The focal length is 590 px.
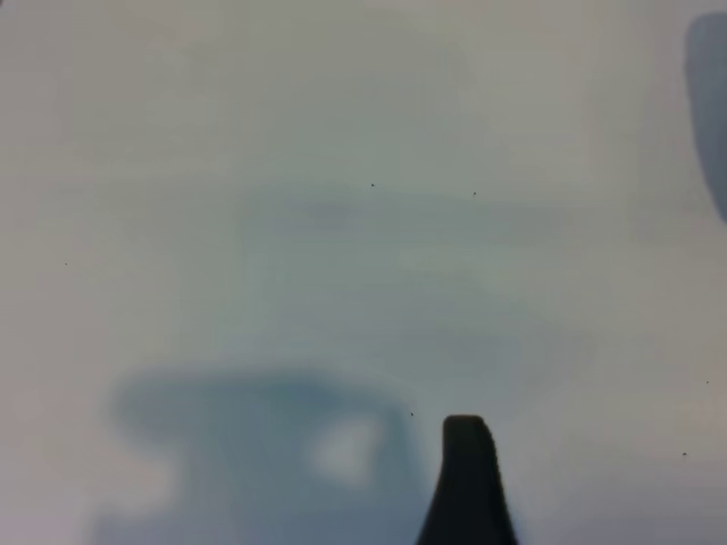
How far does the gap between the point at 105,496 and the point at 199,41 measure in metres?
0.252

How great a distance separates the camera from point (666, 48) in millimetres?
342

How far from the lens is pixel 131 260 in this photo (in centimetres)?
28.2

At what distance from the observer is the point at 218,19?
0.359m

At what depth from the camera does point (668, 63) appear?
13.27 inches

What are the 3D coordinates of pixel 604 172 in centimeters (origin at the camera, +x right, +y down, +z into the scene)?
(12.0, -4.4, 30.2)

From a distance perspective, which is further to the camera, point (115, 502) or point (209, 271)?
point (209, 271)

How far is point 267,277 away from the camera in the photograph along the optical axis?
27.6 centimetres

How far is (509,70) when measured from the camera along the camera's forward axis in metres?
0.336

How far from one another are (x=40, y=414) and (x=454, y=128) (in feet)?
0.782

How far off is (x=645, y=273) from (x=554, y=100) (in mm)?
110

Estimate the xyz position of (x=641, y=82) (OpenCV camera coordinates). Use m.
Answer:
(0.151, -0.098, 0.330)

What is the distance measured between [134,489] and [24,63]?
0.254 metres

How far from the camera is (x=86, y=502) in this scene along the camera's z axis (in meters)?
0.231

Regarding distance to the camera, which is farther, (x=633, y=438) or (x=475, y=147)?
(x=475, y=147)

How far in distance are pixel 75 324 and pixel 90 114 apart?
125 millimetres

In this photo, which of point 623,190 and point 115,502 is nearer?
point 115,502

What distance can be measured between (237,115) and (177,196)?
0.059 metres

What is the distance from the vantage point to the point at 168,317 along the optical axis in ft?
0.879

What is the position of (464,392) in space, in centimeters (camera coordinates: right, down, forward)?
(3.9, 5.7, 24.9)

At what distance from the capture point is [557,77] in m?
0.333
